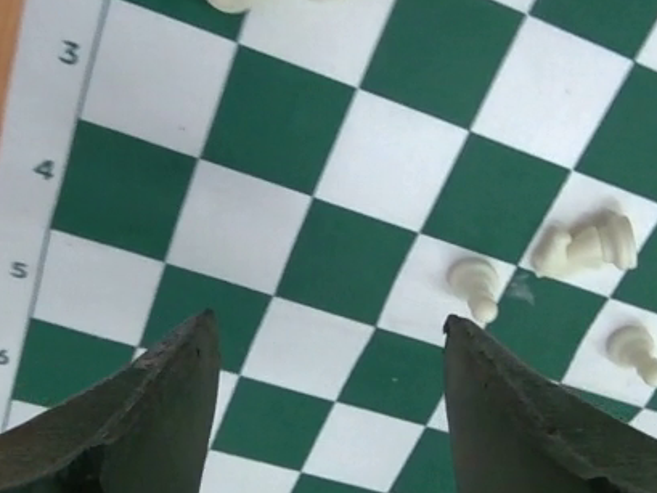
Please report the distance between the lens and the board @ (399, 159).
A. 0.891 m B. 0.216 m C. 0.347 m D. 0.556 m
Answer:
B
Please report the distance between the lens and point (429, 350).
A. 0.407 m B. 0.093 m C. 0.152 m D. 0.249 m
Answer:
D
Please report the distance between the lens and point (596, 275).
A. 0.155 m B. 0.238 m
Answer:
B
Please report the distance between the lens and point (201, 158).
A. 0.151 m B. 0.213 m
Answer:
B
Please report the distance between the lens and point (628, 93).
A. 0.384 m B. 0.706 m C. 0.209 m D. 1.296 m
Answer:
C
